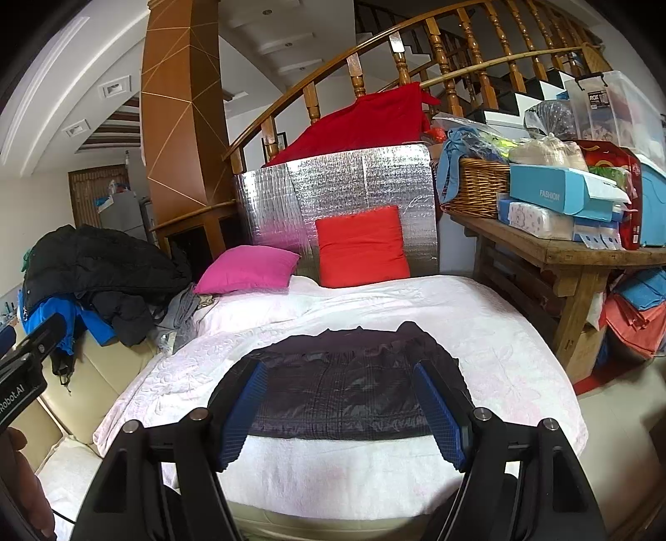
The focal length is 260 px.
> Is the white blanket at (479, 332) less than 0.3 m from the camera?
Nope.
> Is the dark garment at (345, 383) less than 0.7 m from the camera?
Yep.
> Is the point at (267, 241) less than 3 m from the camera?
Yep.
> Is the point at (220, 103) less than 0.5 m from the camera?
Nope.
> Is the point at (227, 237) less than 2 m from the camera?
Yep.
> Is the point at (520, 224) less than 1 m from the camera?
Yep.
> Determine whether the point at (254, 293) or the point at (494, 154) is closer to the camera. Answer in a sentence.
Of the point at (254, 293) and the point at (494, 154), the one in front from the camera's view is the point at (494, 154).
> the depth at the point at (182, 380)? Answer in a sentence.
In camera coordinates, the point at (182, 380) has a depth of 0.621 m.
